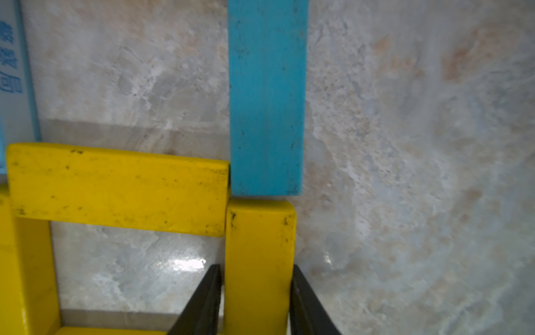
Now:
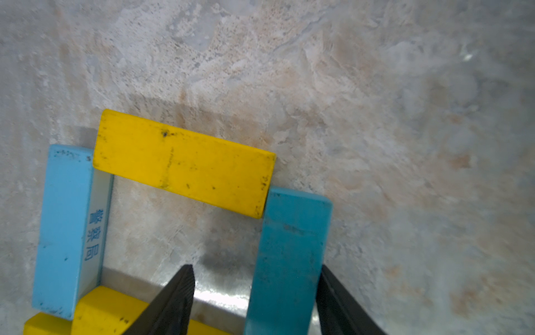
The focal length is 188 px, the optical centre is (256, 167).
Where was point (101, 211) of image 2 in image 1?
[7, 30]
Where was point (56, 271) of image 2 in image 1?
out of view
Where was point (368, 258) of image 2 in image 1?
[354, 37]
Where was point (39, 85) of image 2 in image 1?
out of view
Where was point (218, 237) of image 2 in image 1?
[175, 47]
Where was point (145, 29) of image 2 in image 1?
out of view
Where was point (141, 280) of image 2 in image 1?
[89, 127]
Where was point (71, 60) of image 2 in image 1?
out of view
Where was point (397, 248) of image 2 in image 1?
[385, 17]
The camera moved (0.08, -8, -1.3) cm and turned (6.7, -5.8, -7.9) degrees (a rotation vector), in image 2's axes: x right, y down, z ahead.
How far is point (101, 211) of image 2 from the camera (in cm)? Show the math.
In image 1: (7, 30)
Lens distortion: small, but non-square pixels can throw off triangulation
Depth ≈ 10.7 cm
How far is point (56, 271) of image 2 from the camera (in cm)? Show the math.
In image 1: out of view, so can't triangulate
Depth ≈ 10.3 cm
